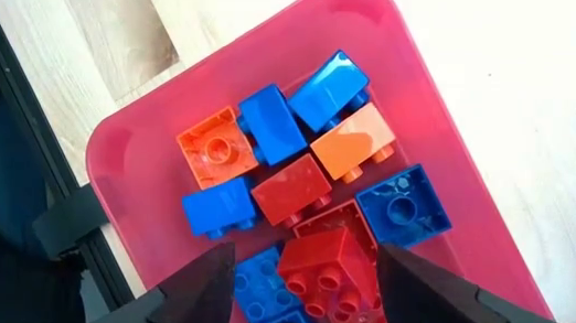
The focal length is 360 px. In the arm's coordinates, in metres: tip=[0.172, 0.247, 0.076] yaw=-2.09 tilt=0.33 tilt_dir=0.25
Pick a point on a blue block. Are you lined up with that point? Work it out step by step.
Blue block: pixel (398, 203)
Going straight down, the gripper lands at: (325, 218)
Offset right in the image: about 0.032 m
Offset up in the image: about 0.008 m
Image right, in the arm's axes = (cos(yaw), sin(yaw)) = (cos(-2.09), sin(-2.09)) = (-0.496, -0.868)
Image up, in the arm's axes = (-sin(yaw), cos(yaw)) = (0.868, -0.496)
Move = offset right * image right + offset up * image up = 0.032 * (-0.496, -0.868) + 0.008 * (0.868, -0.496) = (-0.009, -0.032) m
Target = tip + move = (0.172, 0.247) + (-0.009, -0.032) = (0.163, 0.215) m
Distance to move = sqrt((-0.009)^2 + (-0.032)^2) = 0.033 m
Lined up (within 0.02 m)? 0.033 >= 0.02, so no
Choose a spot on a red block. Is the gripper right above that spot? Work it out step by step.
Red block: pixel (298, 187)
Going straight down, the gripper lands at: (325, 218)
Offset right in the image: about -0.011 m
Offset up in the image: about 0.015 m
Image right, in the arm's axes = (cos(yaw), sin(yaw)) = (cos(-2.09), sin(-2.09)) = (-0.496, -0.868)
Image up, in the arm's axes = (-sin(yaw), cos(yaw)) = (0.868, -0.496)
Move = offset right * image right + offset up * image up = -0.011 * (-0.496, -0.868) + 0.015 * (0.868, -0.496) = (0.018, 0.002) m
Target = tip + move = (0.172, 0.247) + (0.018, 0.002) = (0.190, 0.249) m
Distance to move = sqrt(0.018^2 + 0.002^2) = 0.018 m
Lined up (within 0.02 m)? 0.018 < 0.02, so yes
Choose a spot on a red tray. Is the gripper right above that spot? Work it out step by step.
Red tray: pixel (141, 176)
Going straight down, the gripper lands at: (325, 218)
Offset right in the image: about -0.085 m
Offset up in the image: about 0.018 m
Image right, in the arm's axes = (cos(yaw), sin(yaw)) = (cos(-2.09), sin(-2.09)) = (-0.496, -0.868)
Image up, in the arm's axes = (-sin(yaw), cos(yaw)) = (0.868, -0.496)
Move = offset right * image right + offset up * image up = -0.085 * (-0.496, -0.868) + 0.018 * (0.868, -0.496) = (0.058, 0.065) m
Target = tip + move = (0.172, 0.247) + (0.058, 0.065) = (0.230, 0.312) m
Distance to move = sqrt(0.058^2 + 0.065^2) = 0.087 m
Lined up (within 0.02 m)? 0.087 >= 0.02, so no
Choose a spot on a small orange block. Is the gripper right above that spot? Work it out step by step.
Small orange block: pixel (215, 146)
Going straight down, the gripper lands at: (325, 218)
Offset right in the image: about -0.050 m
Offset up in the image: about 0.033 m
Image right, in the arm's axes = (cos(yaw), sin(yaw)) = (cos(-2.09), sin(-2.09)) = (-0.496, -0.868)
Image up, in the arm's axes = (-sin(yaw), cos(yaw)) = (0.868, -0.496)
Move = offset right * image right + offset up * image up = -0.050 * (-0.496, -0.868) + 0.033 * (0.868, -0.496) = (0.053, 0.027) m
Target = tip + move = (0.172, 0.247) + (0.053, 0.027) = (0.225, 0.274) m
Distance to move = sqrt(0.053^2 + 0.027^2) = 0.059 m
Lined up (within 0.02 m)? 0.059 >= 0.02, so no
